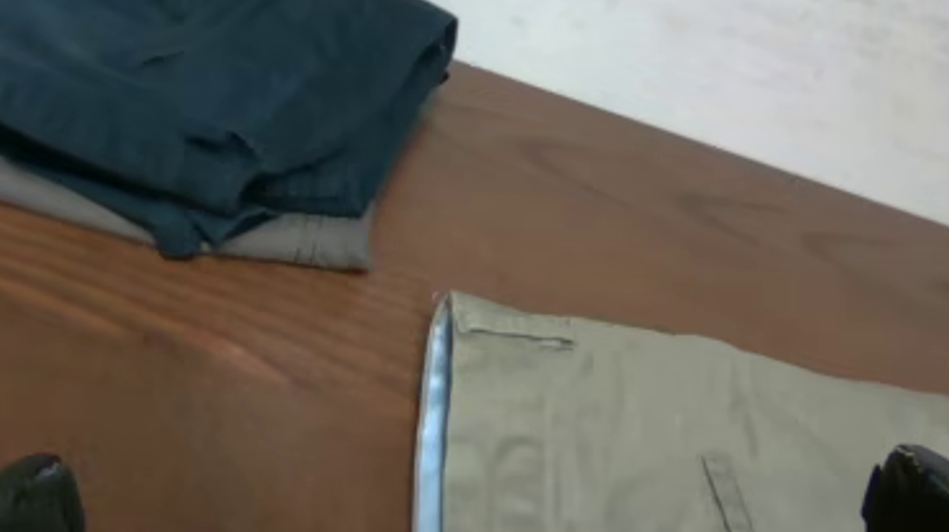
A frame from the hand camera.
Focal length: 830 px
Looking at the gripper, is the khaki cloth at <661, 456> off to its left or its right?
right
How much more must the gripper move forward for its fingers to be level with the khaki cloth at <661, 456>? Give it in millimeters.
179
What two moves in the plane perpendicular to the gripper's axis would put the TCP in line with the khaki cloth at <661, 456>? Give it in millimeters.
right by 73 and down by 162
